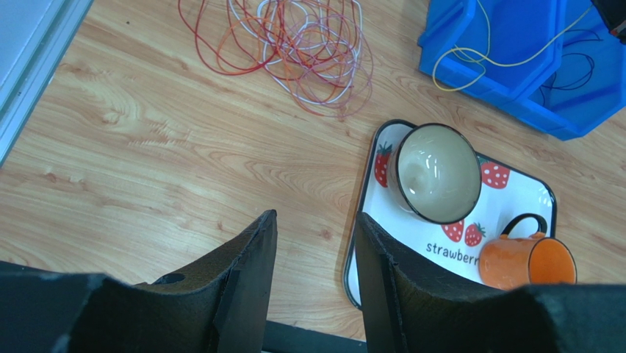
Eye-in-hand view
Query: Say how far point (165, 96) is from point (238, 34). Answer in cm. No need to be exact. Use a full sentence.
Result: Taking depth into account, point (165, 96) and point (238, 34) are 13 cm apart.
Query: Distance, point (493, 179) to point (117, 274), in cm? No need to be exact. Use a full sentence.
Result: The distance of point (493, 179) from point (117, 274) is about 53 cm.
Query: Judge whether point (238, 34) lies more than 20 cm away from the camera. Write 1 for yes and 0 for no.
Result: 1
Query: Is point (165, 96) nearer the camera than point (493, 179) is? Write 1 for yes and 0 for no.
Result: 1
